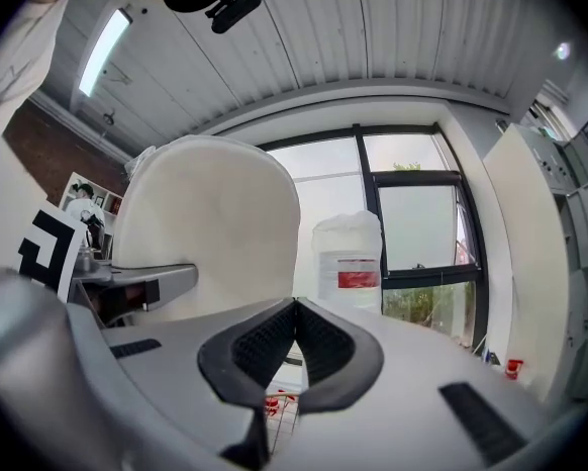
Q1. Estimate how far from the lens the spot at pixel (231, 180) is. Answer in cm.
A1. From the lens, the spot at pixel (231, 180) is about 16.1 cm away.

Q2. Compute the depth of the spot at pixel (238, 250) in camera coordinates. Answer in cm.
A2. The spot at pixel (238, 250) appears at a camera distance of 17.9 cm.

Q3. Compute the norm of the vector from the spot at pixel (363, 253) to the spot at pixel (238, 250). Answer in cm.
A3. Between the spot at pixel (363, 253) and the spot at pixel (238, 250), the distance is 41.6 cm.

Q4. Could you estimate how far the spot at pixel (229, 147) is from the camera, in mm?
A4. The camera sees the spot at pixel (229, 147) at a depth of 150 mm.

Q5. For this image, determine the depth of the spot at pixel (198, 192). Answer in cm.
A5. Relative to the camera, the spot at pixel (198, 192) sits at a depth of 14.4 cm.

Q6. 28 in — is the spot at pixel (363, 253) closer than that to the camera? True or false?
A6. True.

